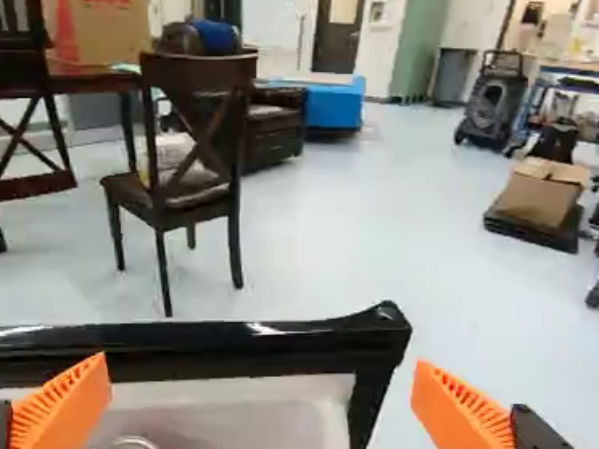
Am I right that the fridge door at <216, 351> is closer to the camera than the spot at pixel <454, 329>, or not?
yes
Am I right that the spot at pixel <485, 110> is closer to the camera than the spot at pixel <285, 164>, or not?
no
Am I right that the spot at pixel <586, 36> is closer to the camera than the spot at pixel <78, 292>, or not?
no
Am I right that the spot at pixel <292, 300> is closer to the camera than the spot at pixel <261, 0>, or not?
yes
